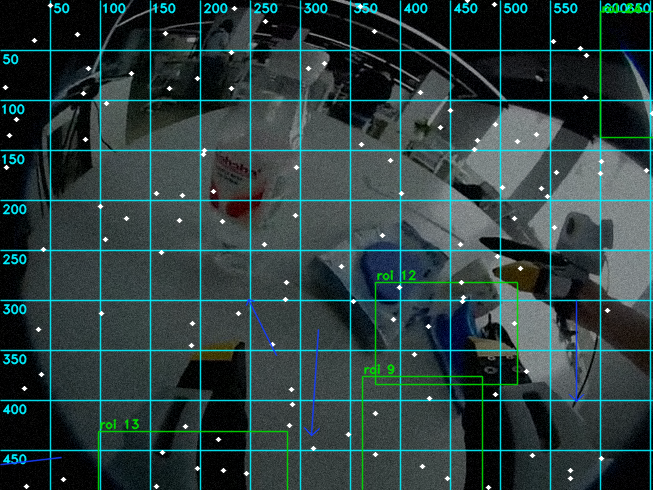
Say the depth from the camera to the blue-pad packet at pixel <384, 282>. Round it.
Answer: 0.23 m
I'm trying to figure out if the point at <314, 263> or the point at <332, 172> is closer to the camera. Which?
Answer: the point at <314, 263>
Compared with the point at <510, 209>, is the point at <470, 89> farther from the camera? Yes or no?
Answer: yes
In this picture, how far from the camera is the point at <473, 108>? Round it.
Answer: 3.68 m
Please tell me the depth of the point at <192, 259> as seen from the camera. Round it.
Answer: 0.16 m
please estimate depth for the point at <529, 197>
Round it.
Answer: 2.15 m
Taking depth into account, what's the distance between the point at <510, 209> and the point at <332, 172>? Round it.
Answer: 1.97 m
